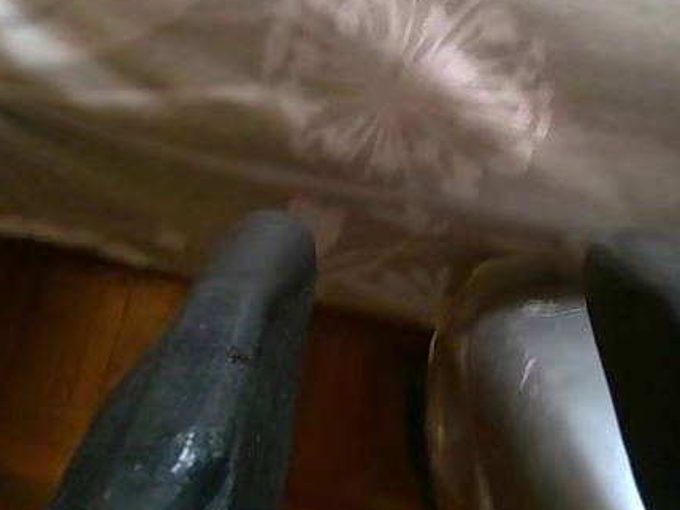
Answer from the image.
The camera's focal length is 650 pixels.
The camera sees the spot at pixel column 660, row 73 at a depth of 17 centimeters.
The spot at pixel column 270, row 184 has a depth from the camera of 23 centimeters.
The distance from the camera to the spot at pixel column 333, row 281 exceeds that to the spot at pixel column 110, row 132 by 9 centimeters.
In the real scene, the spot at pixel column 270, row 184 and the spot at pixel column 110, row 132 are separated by 6 centimeters, point to point.
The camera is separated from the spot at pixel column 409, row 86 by 19 centimeters.
